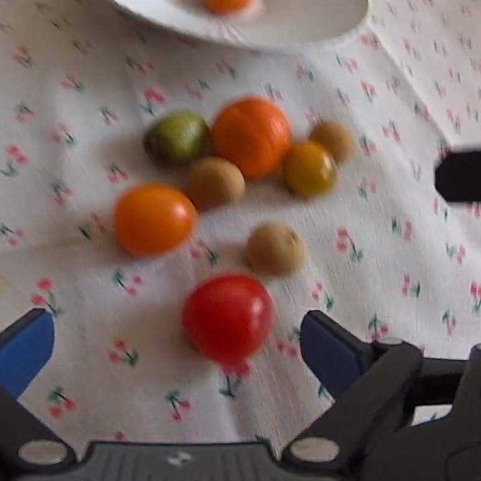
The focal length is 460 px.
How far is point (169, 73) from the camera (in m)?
0.281
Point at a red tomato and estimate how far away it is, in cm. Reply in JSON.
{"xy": [226, 316], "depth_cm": 18.2}
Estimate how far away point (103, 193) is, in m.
0.230
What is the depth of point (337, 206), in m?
0.246
